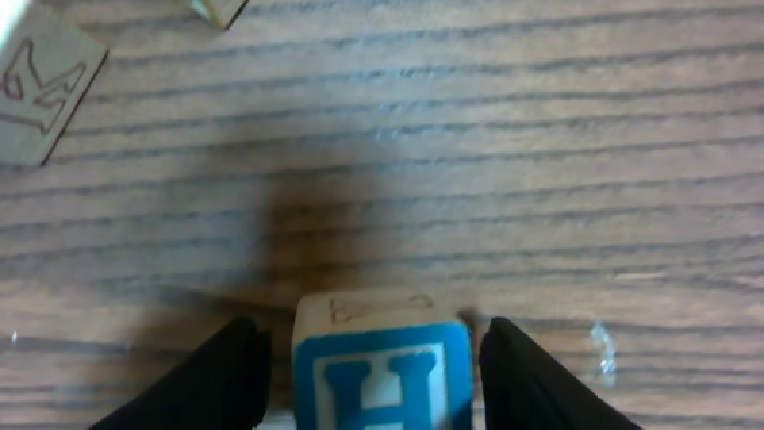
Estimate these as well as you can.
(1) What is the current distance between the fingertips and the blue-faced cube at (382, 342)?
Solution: It's 2.2 centimeters.
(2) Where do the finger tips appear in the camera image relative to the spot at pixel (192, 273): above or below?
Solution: The finger tips appear below the spot at pixel (192, 273) in the camera image.
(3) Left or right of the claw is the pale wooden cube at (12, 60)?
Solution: Left, as far as I can tell.
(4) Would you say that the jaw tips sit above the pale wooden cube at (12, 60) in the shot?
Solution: No.
